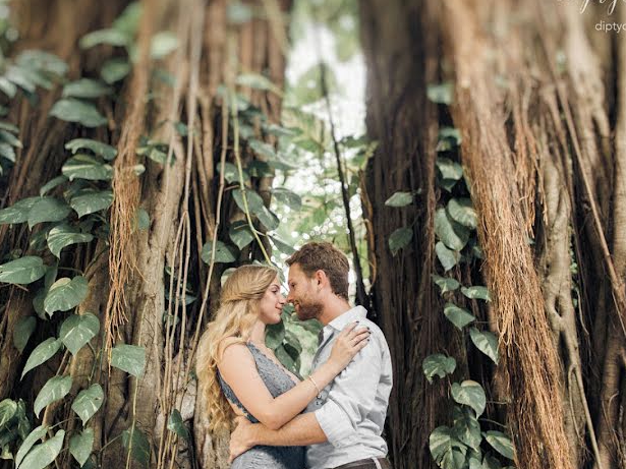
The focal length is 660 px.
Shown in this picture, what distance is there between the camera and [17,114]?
2098 mm

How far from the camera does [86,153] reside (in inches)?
75.8

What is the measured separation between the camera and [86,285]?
1.73 meters

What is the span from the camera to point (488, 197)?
1834mm

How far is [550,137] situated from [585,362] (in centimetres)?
70

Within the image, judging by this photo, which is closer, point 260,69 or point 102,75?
point 102,75

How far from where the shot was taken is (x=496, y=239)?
182 centimetres

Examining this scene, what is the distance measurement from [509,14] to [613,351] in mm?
1347

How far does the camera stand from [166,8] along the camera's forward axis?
0.77 m

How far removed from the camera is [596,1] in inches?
59.3

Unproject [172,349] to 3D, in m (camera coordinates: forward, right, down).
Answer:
(1.89, -0.41, 0.34)

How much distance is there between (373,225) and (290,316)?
428 mm

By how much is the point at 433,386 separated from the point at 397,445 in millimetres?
228

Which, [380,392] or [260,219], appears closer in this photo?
[380,392]

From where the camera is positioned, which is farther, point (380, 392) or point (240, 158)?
point (240, 158)

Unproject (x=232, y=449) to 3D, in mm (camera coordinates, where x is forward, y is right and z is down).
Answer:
(1548, -193, 516)

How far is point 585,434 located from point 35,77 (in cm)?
176

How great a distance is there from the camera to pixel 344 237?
2.57 metres

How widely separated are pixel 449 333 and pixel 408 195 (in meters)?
0.46

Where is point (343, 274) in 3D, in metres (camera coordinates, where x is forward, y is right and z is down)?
(1.83, 0.08, 0.11)

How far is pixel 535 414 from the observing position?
69.1 inches
